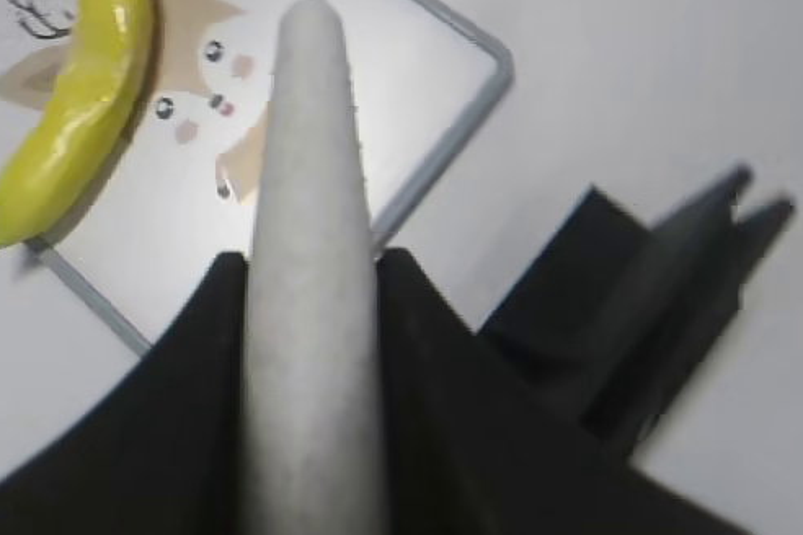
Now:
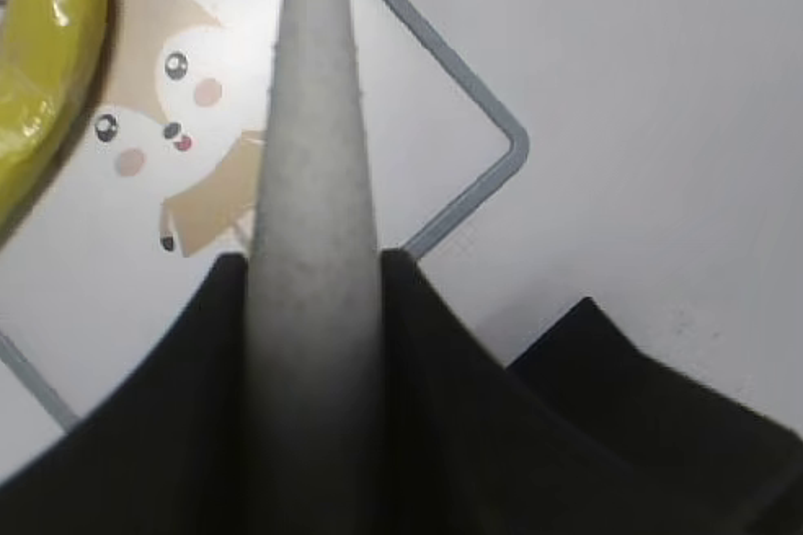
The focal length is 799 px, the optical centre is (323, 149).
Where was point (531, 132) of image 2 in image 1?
[515, 51]
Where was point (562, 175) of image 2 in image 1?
[544, 80]
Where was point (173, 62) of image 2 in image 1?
[211, 49]
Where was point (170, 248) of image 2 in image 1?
[225, 196]
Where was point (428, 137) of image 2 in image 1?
[425, 69]
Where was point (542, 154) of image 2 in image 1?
[523, 67]
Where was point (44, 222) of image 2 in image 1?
[121, 193]
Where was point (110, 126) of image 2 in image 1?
[167, 106]
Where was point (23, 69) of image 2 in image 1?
[94, 59]
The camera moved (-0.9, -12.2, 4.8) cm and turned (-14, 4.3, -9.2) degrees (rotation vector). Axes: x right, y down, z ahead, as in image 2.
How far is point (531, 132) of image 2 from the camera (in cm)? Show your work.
Same point in image 1: (515, 51)
Lens distortion: small
Corrected for the turn = (515, 51) rotated by (14, -4.3, 9.2) degrees = (491, -124)
Parallax in y = -124 - 132 = -256 px
Pixels from centre = -124 - 149 = -273 px
Depth = (focal length * move down - pixels from centre * move ahead) / parallax = (799 * (-12.2) - (-273) * 4.8) / (-256) = (-9747.8 - (-1310.4)) / (-256) = -8437.4 / (-256) = 33.0 cm
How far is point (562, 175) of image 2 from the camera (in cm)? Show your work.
Same point in image 1: (544, 80)
Lens distortion: small
Corrected for the turn = (544, 80) rotated by (14, -4.3, 9.2) degrees = (514, -88)
Parallax in y = -88 - 175 = -263 px
Pixels from centre = -88 - 149 = -237 px
Depth = (focal length * move down - pixels from centre * move ahead) / parallax = (799 * (-12.2) - (-237) * 4.8) / (-263) = (-9747.8 - (-1137.6)) / (-263) = -8610.2 / (-263) = 32.7 cm
